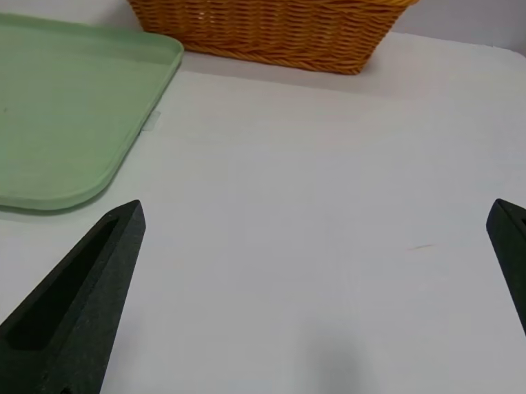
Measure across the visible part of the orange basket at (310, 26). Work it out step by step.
Physical size ≈ 23.7 cm
Opposite edges: (143, 28), (389, 28)
Size in pixels = 389 - 143 = 246 px
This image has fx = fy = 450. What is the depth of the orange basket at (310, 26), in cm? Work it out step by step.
Distance from the camera = focal length * physical size / size in pixels = 450 * 23.7 / 246 = 43.4 cm
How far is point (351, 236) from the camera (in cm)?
27.2
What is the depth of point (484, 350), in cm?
22.2
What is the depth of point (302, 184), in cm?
30.3
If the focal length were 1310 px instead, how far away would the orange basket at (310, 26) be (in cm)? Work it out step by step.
Distance from the camera = focal length * physical size / size in pixels = 1310 * 23.7 / 246 = 126.2 cm
